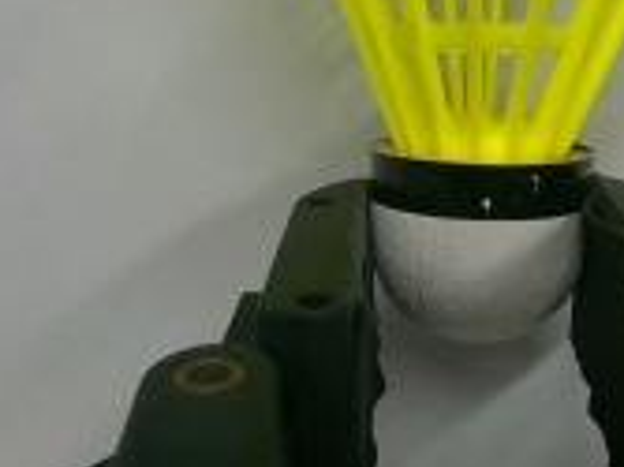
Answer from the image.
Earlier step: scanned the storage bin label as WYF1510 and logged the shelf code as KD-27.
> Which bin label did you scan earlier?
WYF1510
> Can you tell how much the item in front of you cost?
No, I can't tell its price from a photo.
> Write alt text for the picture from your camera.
A dark robotic gripper with a yellow shuttlecock between its fingers against a plain pale grey surface.
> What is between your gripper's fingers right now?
A shuttlecock is between my gripper's fingers, with its rounded white base between them.
> Please tell me the depth of the yellow shuttlecock at (480, 267) as seen from the camera. In millimeters, please. Tell me briefly.
Roughly 83 mm from the viewpoint.
